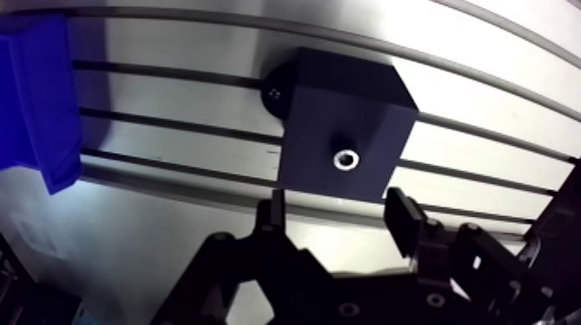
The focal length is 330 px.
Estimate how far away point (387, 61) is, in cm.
23.2
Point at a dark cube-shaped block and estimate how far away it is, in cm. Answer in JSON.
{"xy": [354, 110], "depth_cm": 18.4}
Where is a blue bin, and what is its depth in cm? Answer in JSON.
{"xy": [41, 137], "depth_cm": 22.1}
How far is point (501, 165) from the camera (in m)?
0.279
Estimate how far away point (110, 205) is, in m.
0.343
